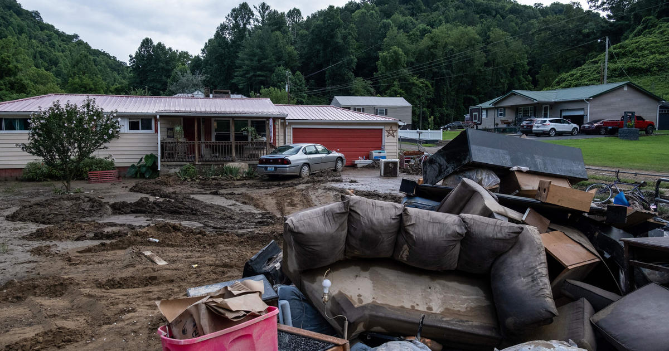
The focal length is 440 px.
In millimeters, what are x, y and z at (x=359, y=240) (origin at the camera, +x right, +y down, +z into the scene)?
(222, 568, 3820)

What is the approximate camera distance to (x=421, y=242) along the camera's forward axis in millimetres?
3768

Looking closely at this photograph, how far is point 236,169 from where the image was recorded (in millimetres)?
17766

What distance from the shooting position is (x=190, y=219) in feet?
32.4

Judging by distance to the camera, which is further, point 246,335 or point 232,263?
point 232,263

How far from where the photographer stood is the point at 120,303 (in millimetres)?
4730

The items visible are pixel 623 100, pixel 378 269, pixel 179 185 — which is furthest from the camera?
pixel 623 100

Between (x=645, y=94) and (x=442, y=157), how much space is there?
127 ft

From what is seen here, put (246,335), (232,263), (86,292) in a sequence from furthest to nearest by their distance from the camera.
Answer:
(232,263) → (86,292) → (246,335)

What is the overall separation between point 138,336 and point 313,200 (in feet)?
27.9

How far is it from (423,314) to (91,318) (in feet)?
10.7

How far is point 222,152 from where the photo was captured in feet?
62.6

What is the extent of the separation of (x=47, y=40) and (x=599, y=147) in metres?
83.1

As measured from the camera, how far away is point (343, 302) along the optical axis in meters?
3.63

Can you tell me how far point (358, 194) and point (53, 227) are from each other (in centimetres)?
737

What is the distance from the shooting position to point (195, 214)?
34.0 feet

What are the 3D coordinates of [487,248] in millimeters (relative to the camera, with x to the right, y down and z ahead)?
(1324, 630, 3777)

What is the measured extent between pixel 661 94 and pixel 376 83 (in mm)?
36688

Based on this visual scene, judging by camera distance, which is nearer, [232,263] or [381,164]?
[232,263]

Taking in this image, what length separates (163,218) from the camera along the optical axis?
9.91m

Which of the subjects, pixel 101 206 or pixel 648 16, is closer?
pixel 101 206

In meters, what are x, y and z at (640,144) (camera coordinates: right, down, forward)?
(16.69, -1.72, 23.78)

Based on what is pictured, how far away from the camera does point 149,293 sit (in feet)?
16.8
